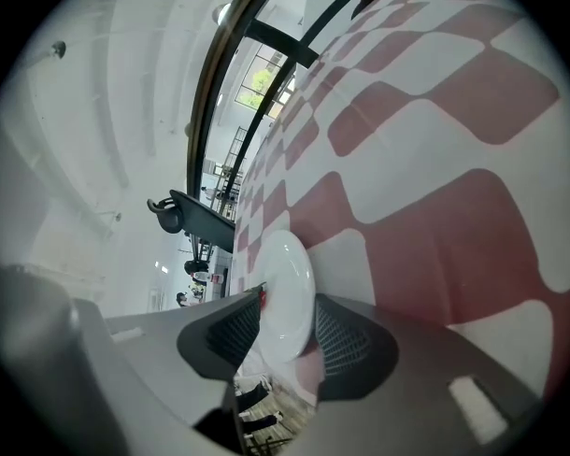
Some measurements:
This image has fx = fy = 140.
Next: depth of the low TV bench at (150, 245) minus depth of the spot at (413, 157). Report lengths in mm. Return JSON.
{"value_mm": null}
Is the distance from the camera to the spot at (347, 232) smaller than the distance from the camera to the spot at (307, 225)? Return JSON.
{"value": true}
